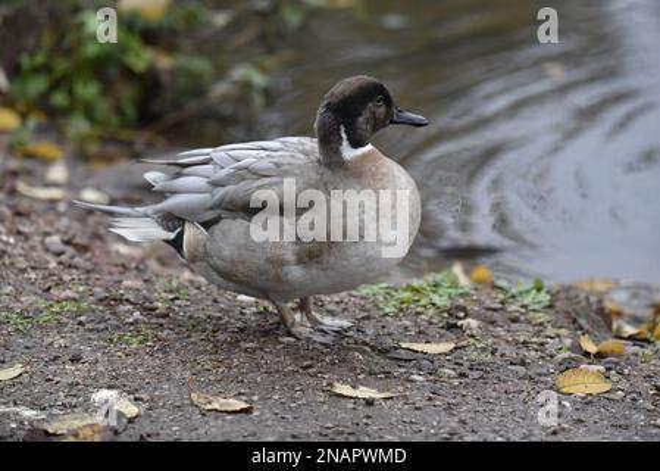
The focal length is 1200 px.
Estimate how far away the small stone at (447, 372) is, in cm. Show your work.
Endpoints: (438, 370), (457, 375)
Physical size ≈ 8.5 cm
Size in pixels = √((457 − 438)² + (375 − 370)²) = 20 px
Depth = focal length × physical size ÷ size in pixels = 1200 × 8.5 ÷ 20 = 510.0 cm
